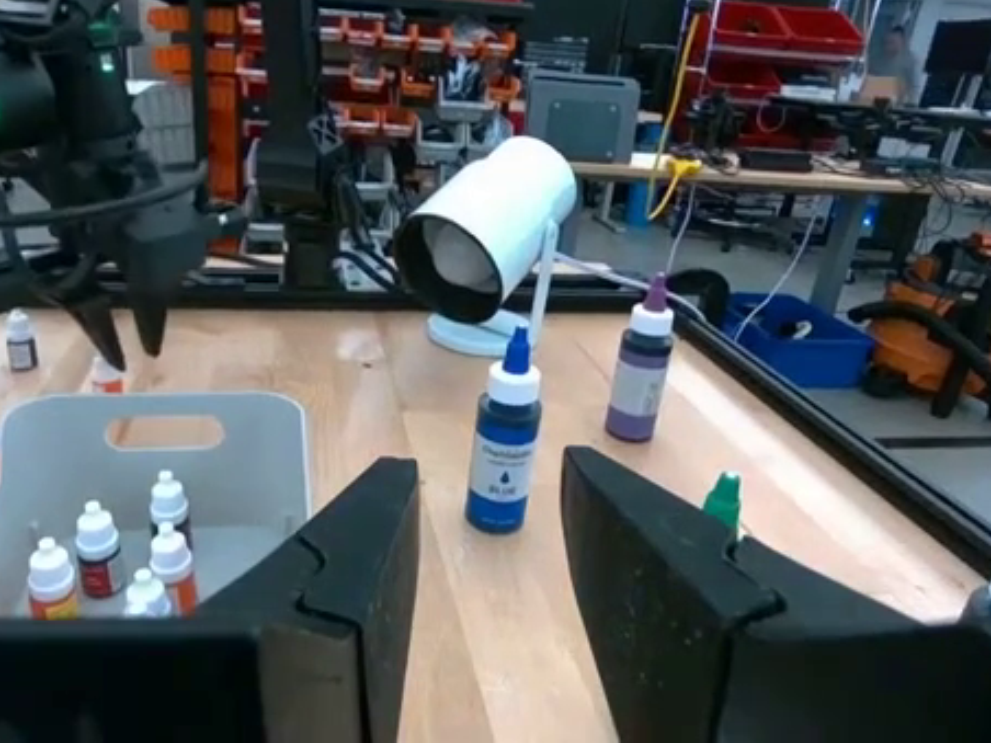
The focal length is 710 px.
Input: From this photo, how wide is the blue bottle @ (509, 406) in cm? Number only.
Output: 3.0
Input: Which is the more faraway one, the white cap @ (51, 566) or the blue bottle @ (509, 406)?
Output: blue bottle
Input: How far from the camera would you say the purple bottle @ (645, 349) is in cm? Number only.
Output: 45.5
